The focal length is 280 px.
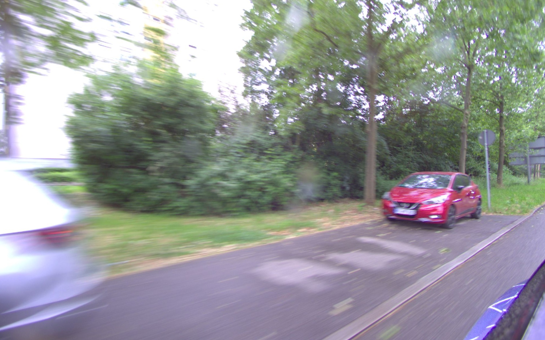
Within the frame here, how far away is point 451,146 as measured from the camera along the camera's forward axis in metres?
26.7

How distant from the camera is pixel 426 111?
2407 cm

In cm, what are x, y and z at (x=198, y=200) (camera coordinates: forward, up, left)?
(929, -95, 241)

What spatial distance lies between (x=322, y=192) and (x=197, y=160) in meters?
6.23

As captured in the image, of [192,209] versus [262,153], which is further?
[262,153]

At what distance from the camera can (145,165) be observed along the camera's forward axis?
10.0 metres

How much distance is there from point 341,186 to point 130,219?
12010mm

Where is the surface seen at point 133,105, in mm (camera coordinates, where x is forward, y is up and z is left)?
(10301, 2270, 5066)

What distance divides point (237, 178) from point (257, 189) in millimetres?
1025

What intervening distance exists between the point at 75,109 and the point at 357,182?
45.3 feet

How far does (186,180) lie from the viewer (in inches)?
383

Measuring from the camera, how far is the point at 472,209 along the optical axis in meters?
8.41

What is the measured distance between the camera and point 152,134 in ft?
36.4

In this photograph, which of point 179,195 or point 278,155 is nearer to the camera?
point 179,195

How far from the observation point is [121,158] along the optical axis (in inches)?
437

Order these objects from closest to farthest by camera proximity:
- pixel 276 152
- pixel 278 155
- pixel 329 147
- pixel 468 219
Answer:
pixel 468 219, pixel 276 152, pixel 278 155, pixel 329 147

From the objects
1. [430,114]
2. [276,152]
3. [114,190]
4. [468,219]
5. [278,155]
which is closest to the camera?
[468,219]

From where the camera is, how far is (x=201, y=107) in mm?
11712

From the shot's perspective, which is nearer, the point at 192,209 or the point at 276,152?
the point at 192,209

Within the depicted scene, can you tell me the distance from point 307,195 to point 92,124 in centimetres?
848

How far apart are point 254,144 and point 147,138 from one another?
597 centimetres

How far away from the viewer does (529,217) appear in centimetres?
924

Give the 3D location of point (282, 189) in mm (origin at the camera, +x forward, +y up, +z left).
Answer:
(10338, -686, -370)
